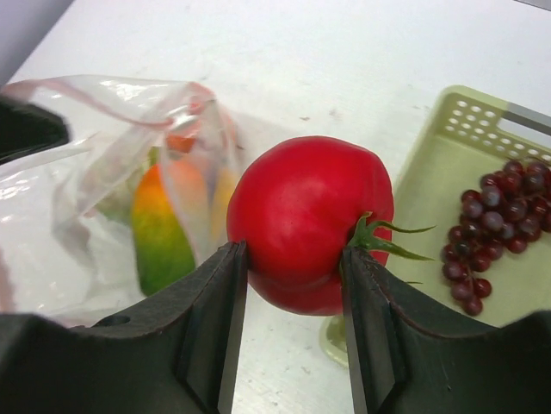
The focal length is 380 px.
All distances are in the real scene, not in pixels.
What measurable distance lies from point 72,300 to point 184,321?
0.461 meters

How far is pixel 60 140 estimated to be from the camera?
0.225 m

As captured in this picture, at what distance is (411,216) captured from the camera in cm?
41.7

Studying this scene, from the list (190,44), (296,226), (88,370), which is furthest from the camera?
(190,44)

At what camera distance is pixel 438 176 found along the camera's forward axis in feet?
1.391

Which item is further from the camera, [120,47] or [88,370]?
[120,47]

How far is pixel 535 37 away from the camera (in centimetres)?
45.6

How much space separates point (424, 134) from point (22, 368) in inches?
14.87

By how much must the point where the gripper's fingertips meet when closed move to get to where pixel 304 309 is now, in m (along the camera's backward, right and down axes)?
(-0.001, 0.004, 0.023)

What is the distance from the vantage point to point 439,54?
47.5 centimetres

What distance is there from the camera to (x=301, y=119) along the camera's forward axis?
0.483 metres

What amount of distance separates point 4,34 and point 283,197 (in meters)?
0.665

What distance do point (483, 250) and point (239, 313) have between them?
12.29 inches

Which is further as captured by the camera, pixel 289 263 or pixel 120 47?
pixel 120 47

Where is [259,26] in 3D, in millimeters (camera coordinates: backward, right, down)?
(-541, -22, -261)

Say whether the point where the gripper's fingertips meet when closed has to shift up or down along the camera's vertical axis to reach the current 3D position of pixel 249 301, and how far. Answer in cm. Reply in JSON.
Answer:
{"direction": "down", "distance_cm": 8.9}

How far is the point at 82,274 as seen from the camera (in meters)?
0.475

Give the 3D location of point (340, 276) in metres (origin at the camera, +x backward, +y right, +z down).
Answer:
(-0.141, 0.025, 0.026)

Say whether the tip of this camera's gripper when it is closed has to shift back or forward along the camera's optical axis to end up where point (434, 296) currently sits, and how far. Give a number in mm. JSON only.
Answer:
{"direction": "forward", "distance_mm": 238}

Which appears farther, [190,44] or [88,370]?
[190,44]

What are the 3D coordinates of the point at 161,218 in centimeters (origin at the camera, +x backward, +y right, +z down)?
(-29.3, -8.7, 0.9)

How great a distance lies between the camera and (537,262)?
376mm

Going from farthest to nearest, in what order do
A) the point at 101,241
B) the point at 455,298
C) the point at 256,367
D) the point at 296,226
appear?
the point at 101,241
the point at 256,367
the point at 455,298
the point at 296,226

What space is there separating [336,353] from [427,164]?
0.802 feet

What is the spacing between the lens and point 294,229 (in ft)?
0.444

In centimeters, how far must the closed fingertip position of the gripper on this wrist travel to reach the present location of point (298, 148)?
4.1

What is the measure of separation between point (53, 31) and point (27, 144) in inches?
20.19
